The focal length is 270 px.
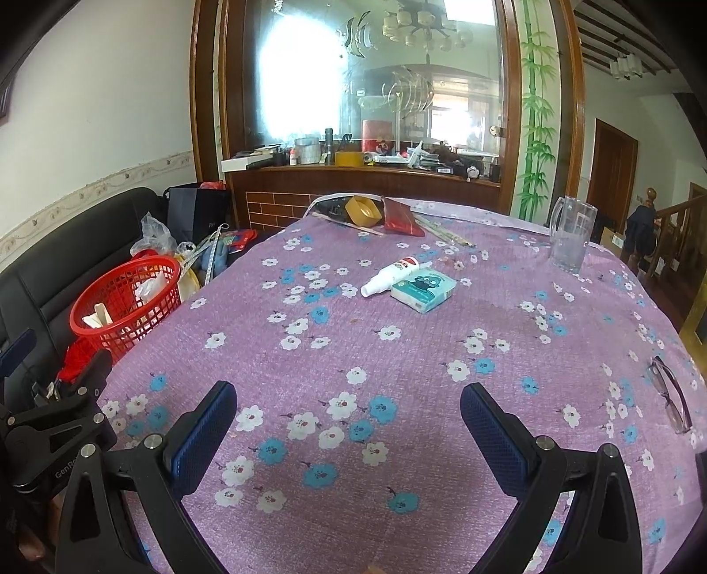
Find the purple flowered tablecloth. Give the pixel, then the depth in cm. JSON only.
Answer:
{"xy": [397, 353], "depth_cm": 26.1}

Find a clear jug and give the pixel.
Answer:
(571,234)

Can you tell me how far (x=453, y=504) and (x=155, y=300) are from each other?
0.371 metres

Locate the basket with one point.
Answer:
(128, 300)

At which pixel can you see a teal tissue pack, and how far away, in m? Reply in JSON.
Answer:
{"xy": [423, 288], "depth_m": 0.320}

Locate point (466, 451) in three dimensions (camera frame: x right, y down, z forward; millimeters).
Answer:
(89, 111, 170)

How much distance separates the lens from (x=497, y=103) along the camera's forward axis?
699mm

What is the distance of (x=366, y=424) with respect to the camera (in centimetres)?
19.6

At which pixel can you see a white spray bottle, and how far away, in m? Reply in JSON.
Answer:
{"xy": [389, 274], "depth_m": 0.342}

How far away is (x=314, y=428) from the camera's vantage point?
7.63 inches

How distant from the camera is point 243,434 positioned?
0.185m

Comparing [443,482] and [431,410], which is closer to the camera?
[443,482]

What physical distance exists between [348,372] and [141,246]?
1.105 metres

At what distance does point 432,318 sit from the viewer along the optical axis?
0.306 meters

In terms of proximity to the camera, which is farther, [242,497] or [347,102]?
[347,102]

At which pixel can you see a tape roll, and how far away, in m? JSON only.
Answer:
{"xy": [363, 210], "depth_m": 0.531}

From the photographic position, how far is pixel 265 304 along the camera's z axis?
330mm

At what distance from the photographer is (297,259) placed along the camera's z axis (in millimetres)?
434

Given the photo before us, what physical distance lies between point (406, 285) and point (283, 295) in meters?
0.157

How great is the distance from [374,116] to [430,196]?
440 mm

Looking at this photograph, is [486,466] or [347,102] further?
[347,102]

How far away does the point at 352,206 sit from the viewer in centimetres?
52.9

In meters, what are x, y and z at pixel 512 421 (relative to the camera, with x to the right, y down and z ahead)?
(0.056, 0.040, 0.074)
